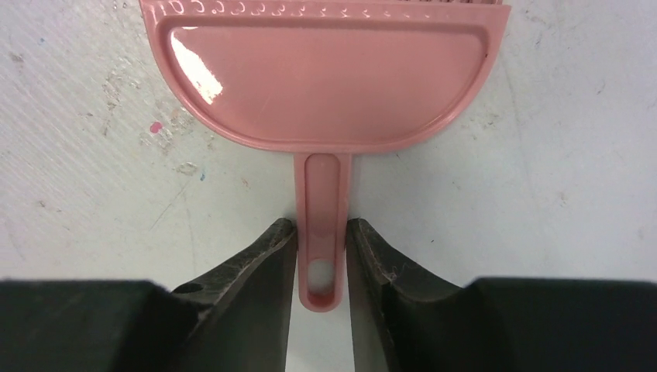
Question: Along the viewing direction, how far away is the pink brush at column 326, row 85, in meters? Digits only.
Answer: 0.12

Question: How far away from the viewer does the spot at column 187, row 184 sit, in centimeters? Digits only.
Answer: 14

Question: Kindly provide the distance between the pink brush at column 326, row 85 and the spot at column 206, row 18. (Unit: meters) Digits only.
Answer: 0.05

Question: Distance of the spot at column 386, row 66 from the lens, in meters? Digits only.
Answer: 0.12

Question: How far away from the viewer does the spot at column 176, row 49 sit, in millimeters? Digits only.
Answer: 118

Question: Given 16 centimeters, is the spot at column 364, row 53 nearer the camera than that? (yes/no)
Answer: Yes.

